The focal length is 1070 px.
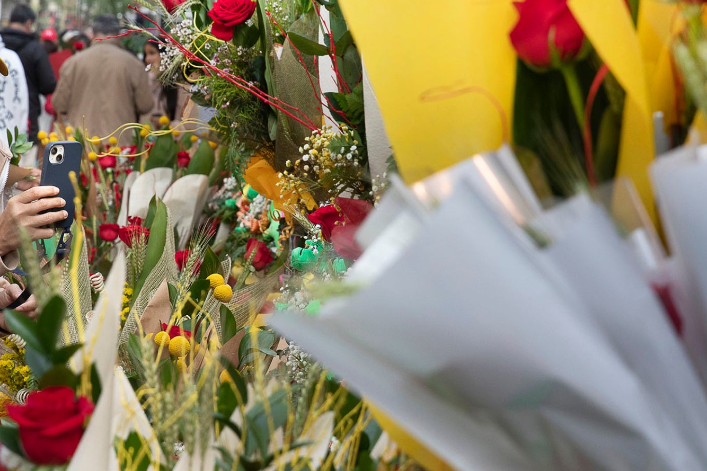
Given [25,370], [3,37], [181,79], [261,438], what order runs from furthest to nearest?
[3,37]
[181,79]
[25,370]
[261,438]

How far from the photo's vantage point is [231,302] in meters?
2.43

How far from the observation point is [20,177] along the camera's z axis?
3.38 metres

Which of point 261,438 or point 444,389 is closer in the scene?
point 444,389

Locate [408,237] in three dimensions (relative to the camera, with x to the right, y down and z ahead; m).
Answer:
(0.05, 0.00, 1.05)

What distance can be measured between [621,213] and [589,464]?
0.28 metres

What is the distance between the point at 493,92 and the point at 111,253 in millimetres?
2204

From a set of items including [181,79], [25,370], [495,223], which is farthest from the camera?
[181,79]

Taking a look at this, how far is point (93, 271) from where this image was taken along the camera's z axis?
3157 millimetres

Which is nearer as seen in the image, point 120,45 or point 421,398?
point 421,398

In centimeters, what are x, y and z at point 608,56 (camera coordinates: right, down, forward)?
(27, -19, 117)

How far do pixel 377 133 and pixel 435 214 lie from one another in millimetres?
1110

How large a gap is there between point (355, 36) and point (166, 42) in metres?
1.99

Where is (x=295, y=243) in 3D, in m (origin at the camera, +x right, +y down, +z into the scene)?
(-0.16, 0.02, 2.97)

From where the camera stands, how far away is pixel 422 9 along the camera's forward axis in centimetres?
124

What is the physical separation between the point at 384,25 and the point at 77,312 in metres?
0.73

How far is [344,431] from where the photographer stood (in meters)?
1.59

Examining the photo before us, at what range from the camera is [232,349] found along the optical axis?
2048mm

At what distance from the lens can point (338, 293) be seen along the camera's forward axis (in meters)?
1.04

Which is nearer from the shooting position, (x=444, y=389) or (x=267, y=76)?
(x=444, y=389)

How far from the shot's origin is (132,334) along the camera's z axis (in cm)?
223

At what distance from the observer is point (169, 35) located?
295 cm

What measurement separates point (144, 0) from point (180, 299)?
3.93ft
